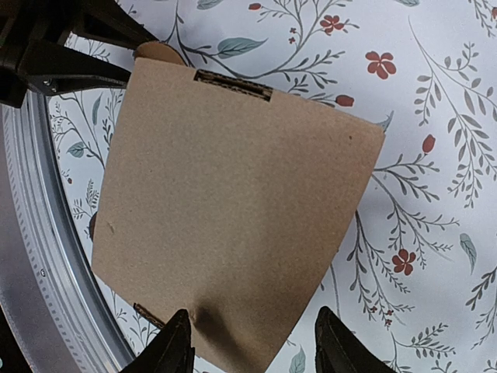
<question>The paper box at x=235, y=182 is the target. How far do I shift sideways and vertically to align (cm)?</question>
<answer>left 0.6; up 5.2</answer>
<question>I need the approach-axis distance from the fingertips to the paper box at x=235, y=182. In cm, please.</question>
<answer>1.5</answer>
